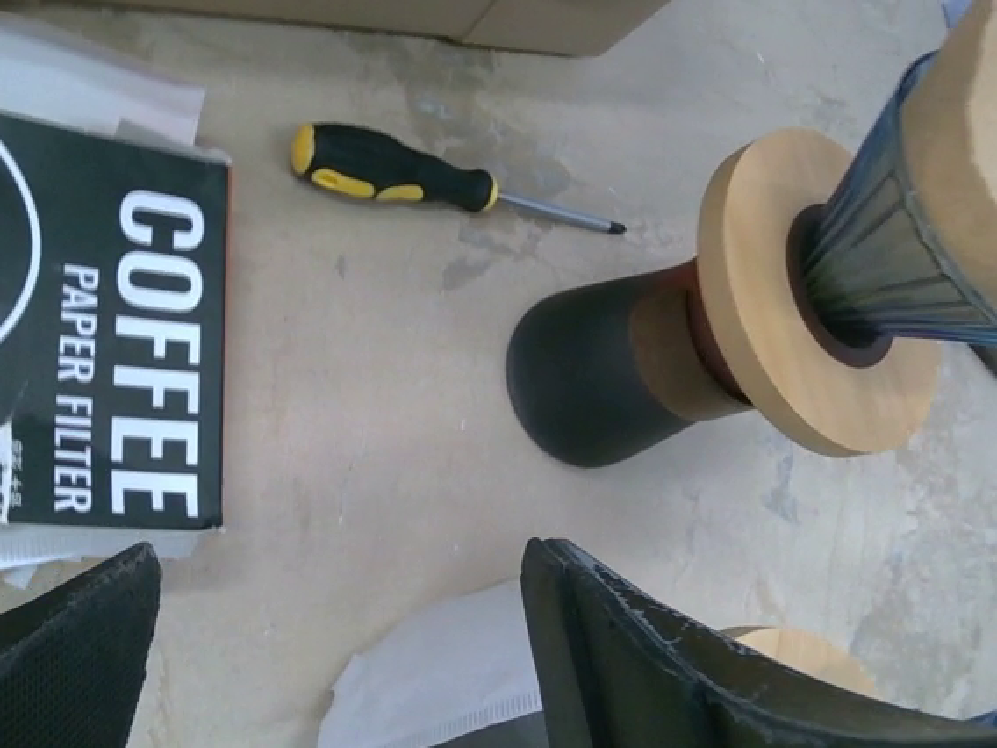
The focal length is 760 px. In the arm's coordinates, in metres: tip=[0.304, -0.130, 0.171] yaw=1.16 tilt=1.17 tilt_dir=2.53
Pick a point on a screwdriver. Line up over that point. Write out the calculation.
Screwdriver: at (348, 158)
Spot straight below the gripper: (191, 594)
Error right in the picture ≈ 0.045 m
Error up in the picture ≈ 0.181 m
Picture right, in the arm's axes = (cos(yaw), sin(yaw)) = (cos(1.16), sin(1.16)) = (0.399, 0.917)
Picture up, in the arm's axes = (-sin(yaw), cos(yaw)) = (-0.917, 0.399)
Move = error right * picture right + error up * picture up = 0.045 * (0.399, 0.917) + 0.181 * (-0.917, 0.399) = (-0.148, 0.113) m
Goal = tip + move = (0.304, -0.130) + (-0.148, 0.113) = (0.156, -0.017) m
Distance to move = sqrt((-0.148)^2 + 0.113^2) = 0.186 m
Lined up before the move (within 0.02 m)? 0.186 >= 0.02, so no
